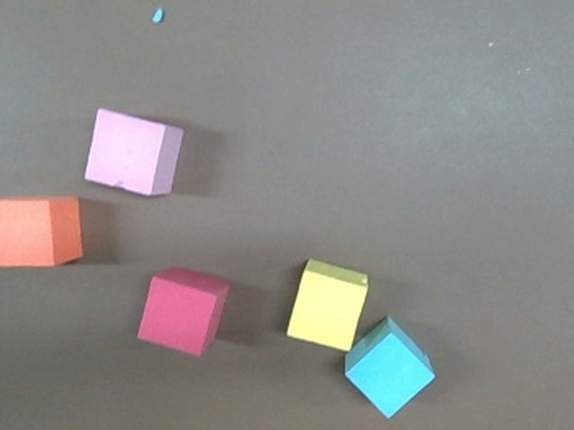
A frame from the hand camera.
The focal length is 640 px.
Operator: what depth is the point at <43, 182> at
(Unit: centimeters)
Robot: 63.9 centimeters.
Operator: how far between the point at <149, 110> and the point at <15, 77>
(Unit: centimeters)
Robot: 12.9 centimeters.
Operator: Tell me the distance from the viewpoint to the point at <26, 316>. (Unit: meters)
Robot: 0.653 meters.
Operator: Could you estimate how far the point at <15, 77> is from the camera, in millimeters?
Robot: 632 millimeters.
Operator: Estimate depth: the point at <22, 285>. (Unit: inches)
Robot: 25.6 inches.
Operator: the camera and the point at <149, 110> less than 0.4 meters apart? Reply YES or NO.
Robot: NO.
